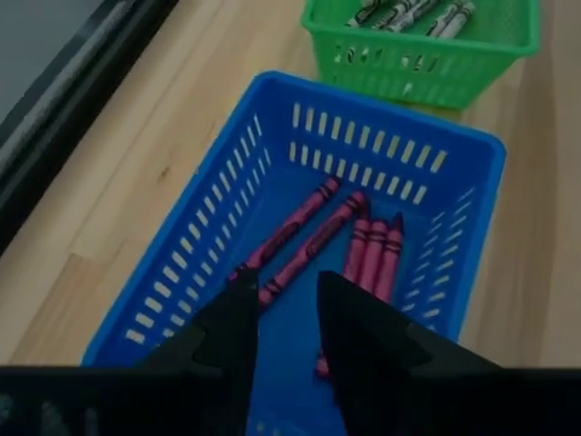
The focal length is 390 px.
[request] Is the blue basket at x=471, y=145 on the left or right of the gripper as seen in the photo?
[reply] right
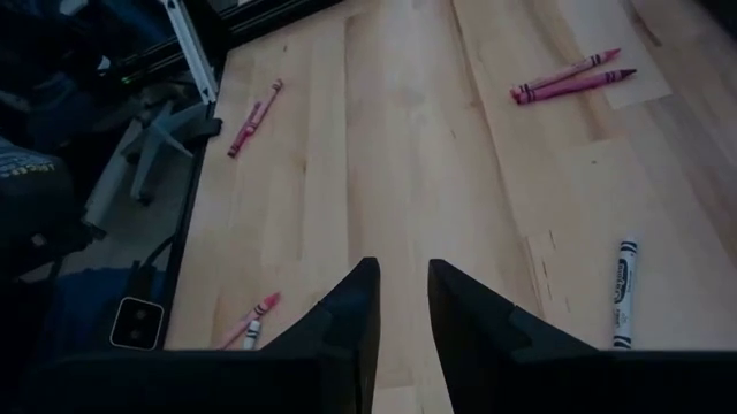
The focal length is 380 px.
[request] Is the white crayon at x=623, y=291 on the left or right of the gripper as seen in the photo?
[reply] right
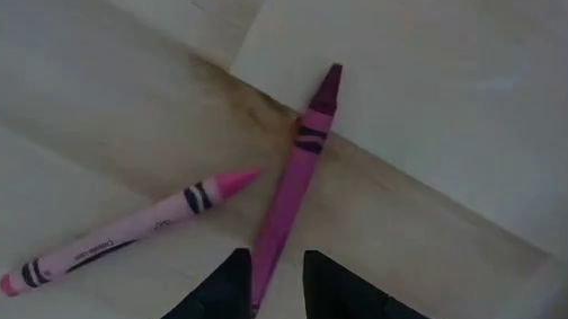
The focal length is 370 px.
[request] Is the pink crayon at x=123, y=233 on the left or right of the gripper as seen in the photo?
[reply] left
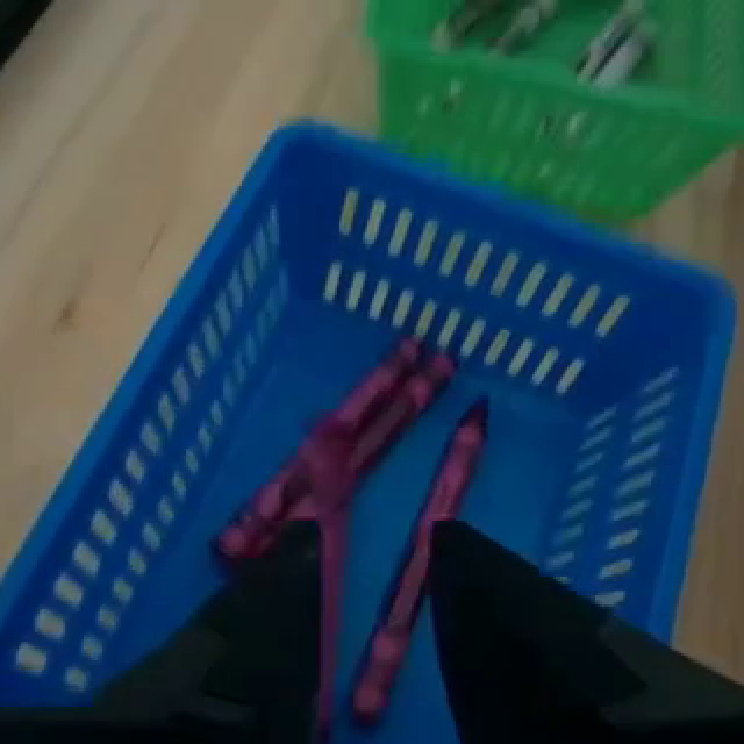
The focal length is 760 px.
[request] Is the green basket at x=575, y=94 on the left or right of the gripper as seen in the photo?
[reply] right
